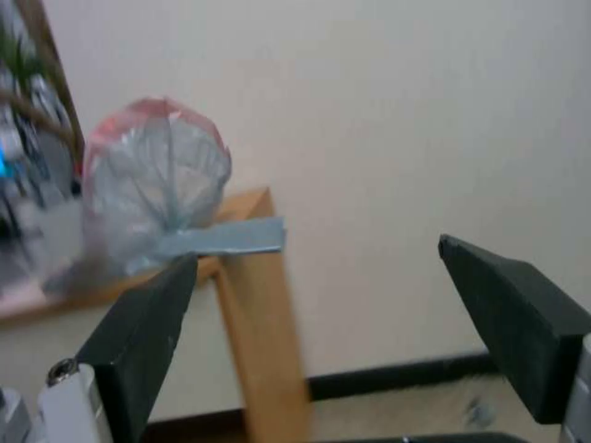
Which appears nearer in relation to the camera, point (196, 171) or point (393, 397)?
point (196, 171)

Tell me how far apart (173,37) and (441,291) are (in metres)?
0.767

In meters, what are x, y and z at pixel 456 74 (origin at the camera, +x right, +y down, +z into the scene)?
(0.337, -0.233, 0.618)

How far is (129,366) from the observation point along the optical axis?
7.7 cm

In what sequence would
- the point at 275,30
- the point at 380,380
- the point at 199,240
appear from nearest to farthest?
the point at 199,240, the point at 275,30, the point at 380,380

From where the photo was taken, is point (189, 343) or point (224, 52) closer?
point (189, 343)

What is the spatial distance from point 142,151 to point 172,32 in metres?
0.349

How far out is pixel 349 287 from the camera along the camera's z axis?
761mm

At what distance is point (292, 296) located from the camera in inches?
30.67

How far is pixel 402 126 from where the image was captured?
65.2 cm

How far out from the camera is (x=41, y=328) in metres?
0.430

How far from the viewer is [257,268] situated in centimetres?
56.1

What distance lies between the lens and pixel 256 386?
489 mm

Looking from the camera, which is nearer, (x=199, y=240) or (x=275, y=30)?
(x=199, y=240)

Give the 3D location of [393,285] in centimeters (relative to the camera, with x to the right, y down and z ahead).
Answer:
(24.8, 11.6, 75.1)

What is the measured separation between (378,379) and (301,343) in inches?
8.92

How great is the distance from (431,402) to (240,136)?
683 millimetres

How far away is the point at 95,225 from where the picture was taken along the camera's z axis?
0.373 meters

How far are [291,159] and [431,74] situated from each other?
1.072 ft

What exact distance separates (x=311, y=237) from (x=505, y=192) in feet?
1.476

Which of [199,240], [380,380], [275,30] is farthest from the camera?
[380,380]

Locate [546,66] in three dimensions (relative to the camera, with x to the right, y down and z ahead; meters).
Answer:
(0.512, -0.241, 0.601)

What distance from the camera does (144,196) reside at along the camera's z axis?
40.2cm
